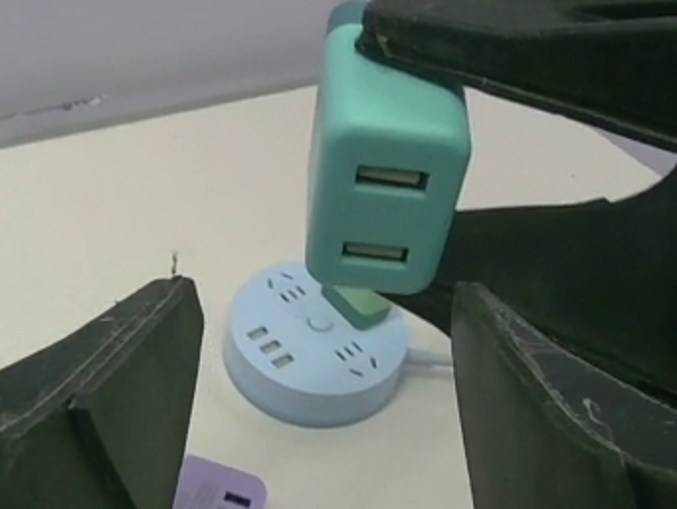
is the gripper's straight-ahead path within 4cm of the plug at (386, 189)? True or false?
True.
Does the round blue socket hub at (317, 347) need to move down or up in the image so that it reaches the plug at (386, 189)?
Up.
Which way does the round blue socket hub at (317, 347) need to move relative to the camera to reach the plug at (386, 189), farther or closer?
Closer.
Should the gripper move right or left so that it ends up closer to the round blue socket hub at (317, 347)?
Left.
